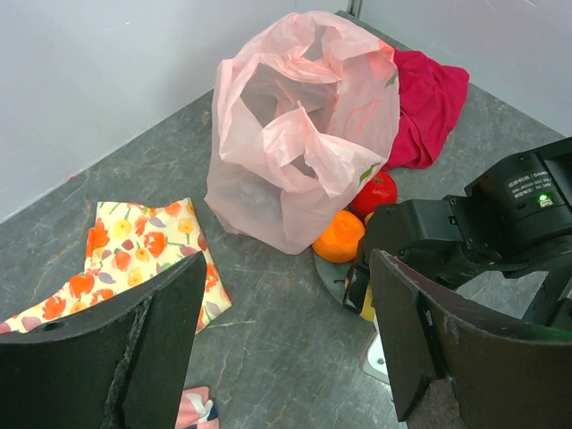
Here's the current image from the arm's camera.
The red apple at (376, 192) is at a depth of 529 mm.
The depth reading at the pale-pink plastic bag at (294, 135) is 351 mm.
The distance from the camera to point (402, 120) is 679 mm.
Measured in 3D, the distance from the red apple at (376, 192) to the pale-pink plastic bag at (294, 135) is 222 mm.
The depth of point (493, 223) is 277 mm.
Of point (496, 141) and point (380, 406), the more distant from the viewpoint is point (496, 141).
